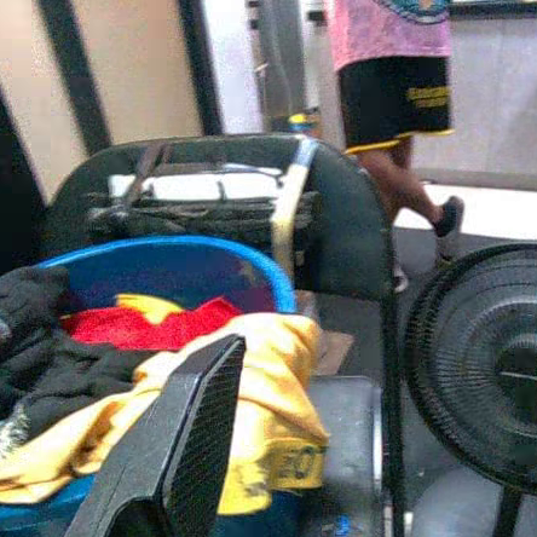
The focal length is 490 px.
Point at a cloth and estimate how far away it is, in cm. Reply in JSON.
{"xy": [369, 29], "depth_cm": 118.4}
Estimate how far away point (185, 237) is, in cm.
49.7
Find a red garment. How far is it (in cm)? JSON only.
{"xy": [121, 327], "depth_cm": 48.8}
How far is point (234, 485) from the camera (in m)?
0.249
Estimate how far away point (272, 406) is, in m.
0.282
